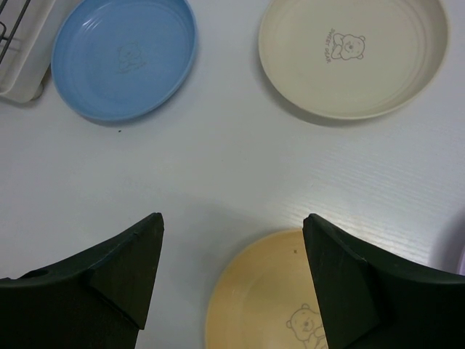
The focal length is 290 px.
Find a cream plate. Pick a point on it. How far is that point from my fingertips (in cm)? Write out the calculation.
Where the fingertips would meet: at (232, 219), depth ≈ 14.9 cm
Cream plate: at (347, 58), depth ≈ 32.6 cm
Forward = object depth - fingertip depth = 32.6 - 14.9 = 17.7 cm
Right of the fingertips ≈ 12.9 cm
Down from the fingertips ≈ -15.9 cm
Distance = √(forward² + right² + down²) = √(17.7² + 12.9² + (-15.9)²) = 27.1 cm
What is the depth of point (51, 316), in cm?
5.9
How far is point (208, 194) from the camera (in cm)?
32.5
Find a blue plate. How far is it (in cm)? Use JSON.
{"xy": [123, 56], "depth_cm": 37.9}
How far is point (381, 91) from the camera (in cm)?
31.1
